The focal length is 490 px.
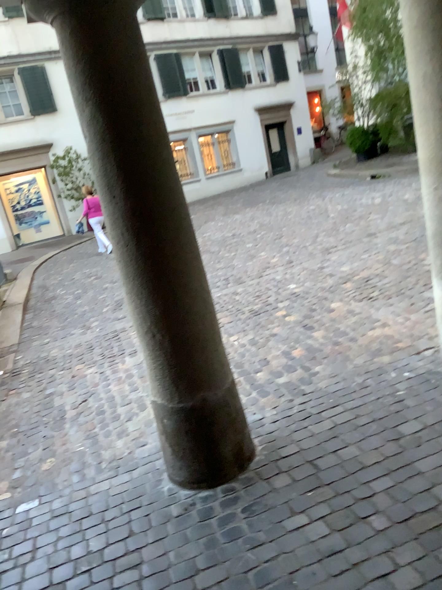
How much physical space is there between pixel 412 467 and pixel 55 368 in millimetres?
3393

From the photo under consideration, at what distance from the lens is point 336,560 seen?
1680mm

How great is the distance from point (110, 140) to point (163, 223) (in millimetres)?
383

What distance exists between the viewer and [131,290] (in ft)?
6.94

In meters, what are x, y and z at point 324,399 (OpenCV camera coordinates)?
(0.59, 0.62, 2.75)

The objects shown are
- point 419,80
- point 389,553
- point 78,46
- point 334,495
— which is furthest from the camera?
point 419,80

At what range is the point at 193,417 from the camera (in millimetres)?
2193

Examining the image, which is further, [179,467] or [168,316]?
[179,467]

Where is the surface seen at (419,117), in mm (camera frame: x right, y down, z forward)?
(1015, -871, 2484)

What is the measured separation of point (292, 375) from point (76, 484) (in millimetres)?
1432

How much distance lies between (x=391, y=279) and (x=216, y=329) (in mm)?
2768

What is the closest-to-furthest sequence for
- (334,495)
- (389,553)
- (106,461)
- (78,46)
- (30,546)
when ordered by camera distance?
(389,553), (78,46), (334,495), (30,546), (106,461)

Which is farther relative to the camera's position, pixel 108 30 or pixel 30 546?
pixel 30 546

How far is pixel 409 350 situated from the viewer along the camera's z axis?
10.1ft

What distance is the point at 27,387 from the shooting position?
4.25 meters

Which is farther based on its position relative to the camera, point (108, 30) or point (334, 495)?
point (334, 495)

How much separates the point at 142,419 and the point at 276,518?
1387 mm

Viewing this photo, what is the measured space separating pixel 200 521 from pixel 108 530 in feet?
1.38

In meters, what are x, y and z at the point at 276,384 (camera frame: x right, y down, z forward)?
(0.35, 0.61, 3.07)

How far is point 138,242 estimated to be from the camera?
2.02m

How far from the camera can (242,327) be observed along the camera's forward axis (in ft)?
14.1

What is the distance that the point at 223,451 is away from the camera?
225 centimetres

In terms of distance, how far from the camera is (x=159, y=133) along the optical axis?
79.0 inches
